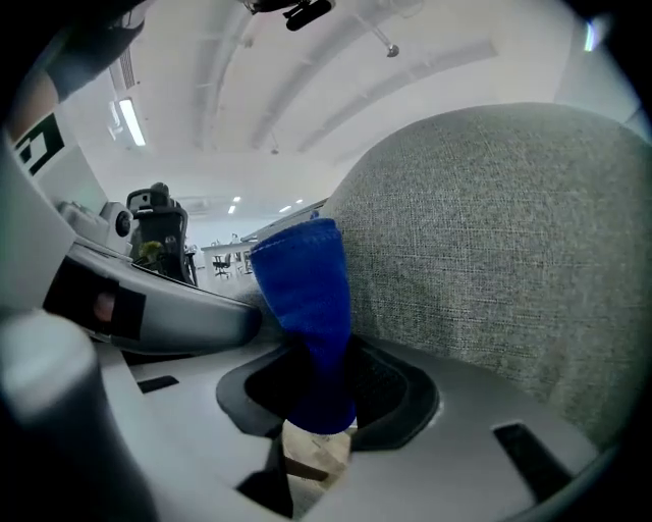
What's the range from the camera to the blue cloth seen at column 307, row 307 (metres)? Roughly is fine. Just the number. 0.09
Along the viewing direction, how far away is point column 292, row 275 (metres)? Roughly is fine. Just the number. 0.09
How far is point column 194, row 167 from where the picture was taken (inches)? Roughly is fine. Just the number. 122
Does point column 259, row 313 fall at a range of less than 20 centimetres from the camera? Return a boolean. true
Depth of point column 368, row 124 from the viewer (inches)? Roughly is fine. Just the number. 129
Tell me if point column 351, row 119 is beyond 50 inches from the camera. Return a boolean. true
